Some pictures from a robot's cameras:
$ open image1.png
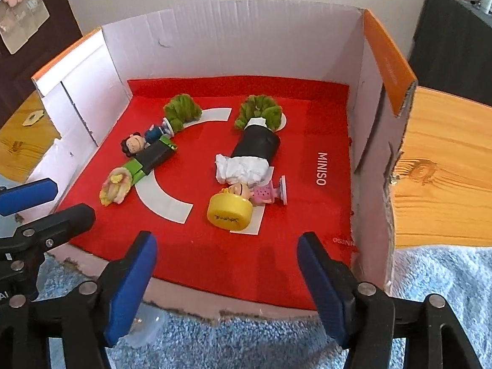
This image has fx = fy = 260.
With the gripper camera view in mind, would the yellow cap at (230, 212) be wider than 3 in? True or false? false
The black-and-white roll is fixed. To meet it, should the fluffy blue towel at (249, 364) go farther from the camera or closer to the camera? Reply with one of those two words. farther
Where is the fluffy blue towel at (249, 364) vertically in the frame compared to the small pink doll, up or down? down
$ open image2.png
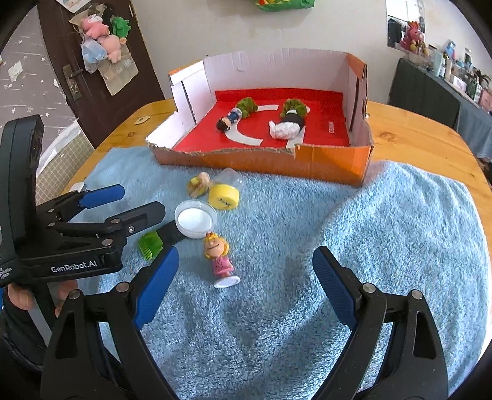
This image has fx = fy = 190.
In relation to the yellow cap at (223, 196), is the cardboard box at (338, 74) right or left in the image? right
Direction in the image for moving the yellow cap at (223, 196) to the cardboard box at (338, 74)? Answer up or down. up
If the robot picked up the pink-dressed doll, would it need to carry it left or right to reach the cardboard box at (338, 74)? right
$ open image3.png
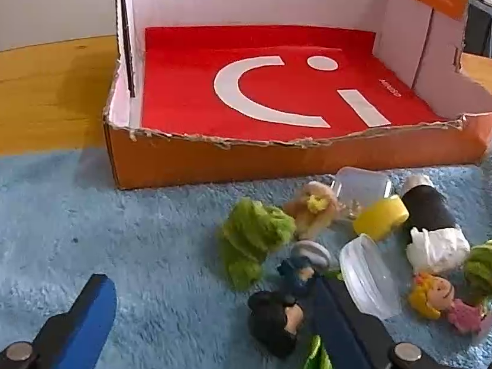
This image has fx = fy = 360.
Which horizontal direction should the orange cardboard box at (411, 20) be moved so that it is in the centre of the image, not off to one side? left
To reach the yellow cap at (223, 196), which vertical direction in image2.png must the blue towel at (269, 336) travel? up
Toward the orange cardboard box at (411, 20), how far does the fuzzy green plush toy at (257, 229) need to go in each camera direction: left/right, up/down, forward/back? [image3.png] right: 7.1 in / up: 7.2 in / forward: 5.7 in
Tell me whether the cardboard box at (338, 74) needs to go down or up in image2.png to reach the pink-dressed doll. down
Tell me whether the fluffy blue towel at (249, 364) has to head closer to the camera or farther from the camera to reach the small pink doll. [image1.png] farther
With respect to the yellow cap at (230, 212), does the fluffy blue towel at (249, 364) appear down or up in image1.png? down
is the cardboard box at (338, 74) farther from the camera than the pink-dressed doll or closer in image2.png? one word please farther
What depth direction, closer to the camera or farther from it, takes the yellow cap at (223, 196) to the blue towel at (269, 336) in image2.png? closer
